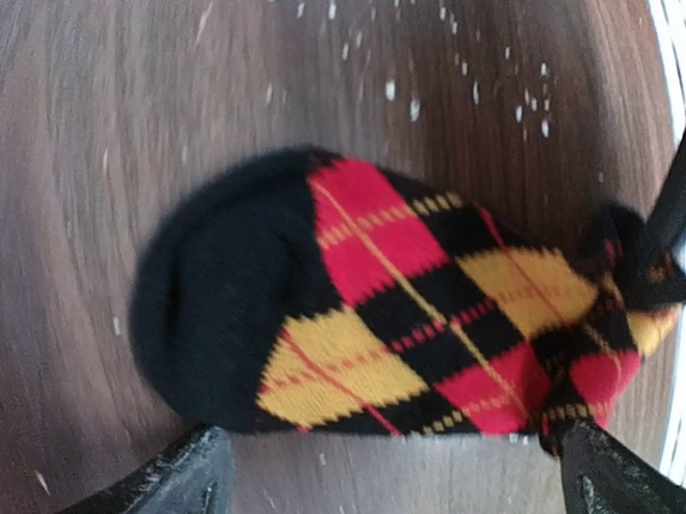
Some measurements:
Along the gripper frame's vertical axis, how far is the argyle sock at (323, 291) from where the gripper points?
up by 1.2 inches
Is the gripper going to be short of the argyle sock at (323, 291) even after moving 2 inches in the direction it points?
no
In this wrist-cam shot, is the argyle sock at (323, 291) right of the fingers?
no
